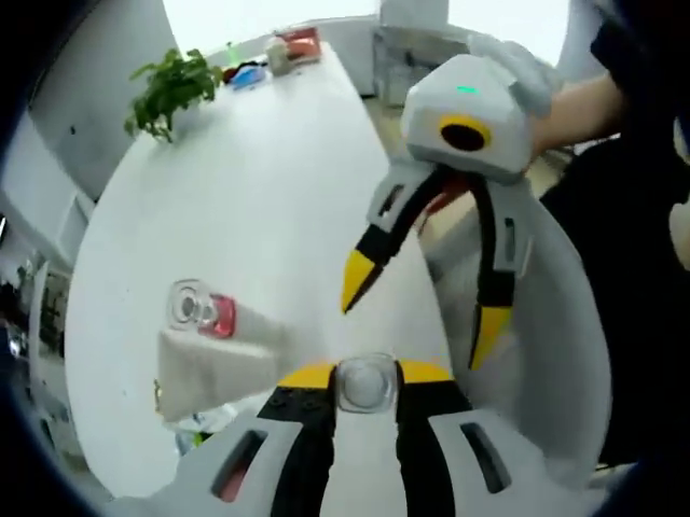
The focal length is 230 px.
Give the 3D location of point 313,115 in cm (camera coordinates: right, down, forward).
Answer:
(-9.6, -36.5, 50.5)

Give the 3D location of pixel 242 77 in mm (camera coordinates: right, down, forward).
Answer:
(-468, -779, 675)

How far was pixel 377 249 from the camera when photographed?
0.156 meters

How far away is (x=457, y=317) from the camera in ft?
0.936

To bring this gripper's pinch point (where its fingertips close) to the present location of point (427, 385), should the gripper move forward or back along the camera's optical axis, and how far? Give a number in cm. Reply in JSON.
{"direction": "back", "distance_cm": 4.7}

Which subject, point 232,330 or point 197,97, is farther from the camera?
point 197,97

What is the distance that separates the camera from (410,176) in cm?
14.7

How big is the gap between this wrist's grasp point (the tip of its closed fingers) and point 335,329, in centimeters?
16.5

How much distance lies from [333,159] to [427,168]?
1.036ft

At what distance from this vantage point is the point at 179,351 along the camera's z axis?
11.2cm

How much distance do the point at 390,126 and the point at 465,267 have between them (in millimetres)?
1752

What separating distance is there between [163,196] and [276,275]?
0.435m

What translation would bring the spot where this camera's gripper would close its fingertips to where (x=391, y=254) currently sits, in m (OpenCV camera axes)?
(0.032, -0.052, 0.036)

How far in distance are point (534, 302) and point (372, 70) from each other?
7.556 ft

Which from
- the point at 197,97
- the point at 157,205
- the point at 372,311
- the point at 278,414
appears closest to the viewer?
the point at 278,414

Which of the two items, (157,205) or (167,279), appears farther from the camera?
(157,205)

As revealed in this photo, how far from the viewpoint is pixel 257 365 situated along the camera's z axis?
0.211 meters

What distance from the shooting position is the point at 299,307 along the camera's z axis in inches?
11.75

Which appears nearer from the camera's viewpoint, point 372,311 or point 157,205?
point 372,311

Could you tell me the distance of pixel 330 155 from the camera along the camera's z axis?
0.424 m

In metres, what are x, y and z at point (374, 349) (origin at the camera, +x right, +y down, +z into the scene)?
(0.030, 0.115, 0.269)

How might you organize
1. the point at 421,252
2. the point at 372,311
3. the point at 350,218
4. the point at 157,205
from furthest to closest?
the point at 157,205, the point at 350,218, the point at 421,252, the point at 372,311

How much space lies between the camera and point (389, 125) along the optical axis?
5.428ft

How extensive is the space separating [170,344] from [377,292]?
0.810 ft

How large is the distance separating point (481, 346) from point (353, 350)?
0.576 ft

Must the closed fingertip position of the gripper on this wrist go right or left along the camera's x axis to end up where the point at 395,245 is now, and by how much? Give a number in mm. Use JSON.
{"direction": "right", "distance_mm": 34}

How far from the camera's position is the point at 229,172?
433 millimetres
